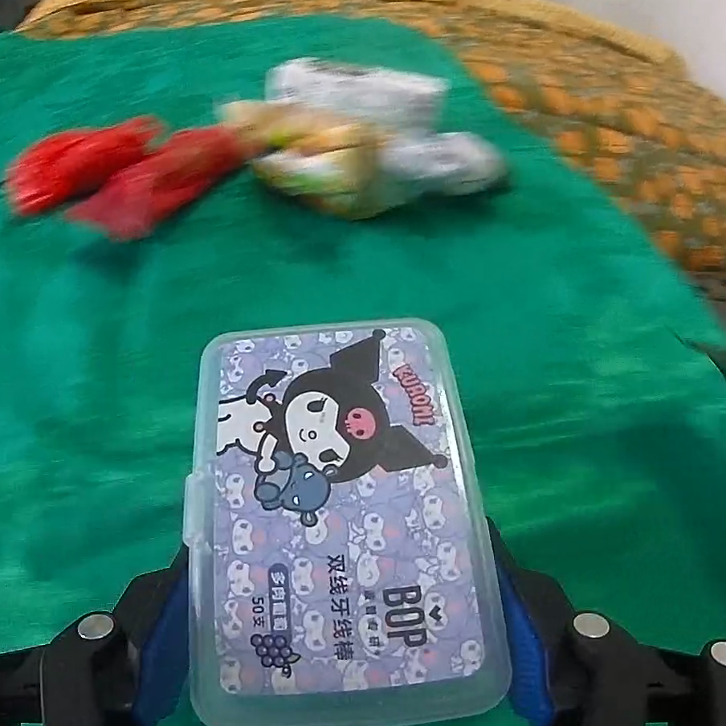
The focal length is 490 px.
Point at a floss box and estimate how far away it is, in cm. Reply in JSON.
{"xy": [338, 516], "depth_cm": 9.3}
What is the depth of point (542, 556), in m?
0.142
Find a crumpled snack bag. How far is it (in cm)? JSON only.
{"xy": [338, 164], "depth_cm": 19.9}
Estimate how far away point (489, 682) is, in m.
0.080
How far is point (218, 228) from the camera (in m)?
0.224
